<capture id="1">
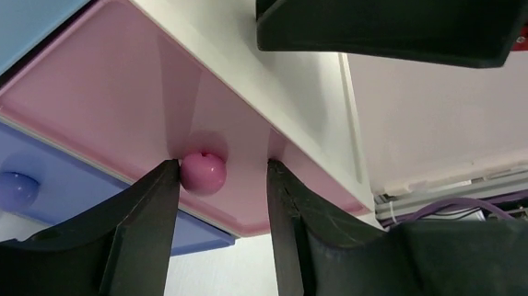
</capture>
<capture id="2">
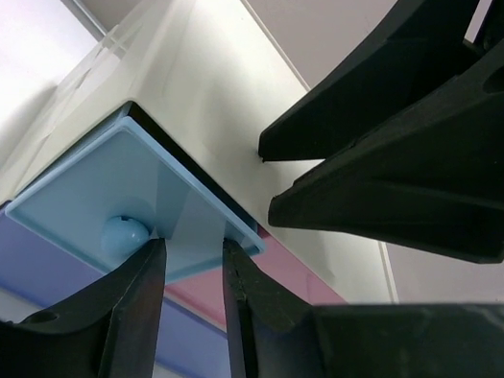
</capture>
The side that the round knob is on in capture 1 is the left.
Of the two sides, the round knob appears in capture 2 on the left.
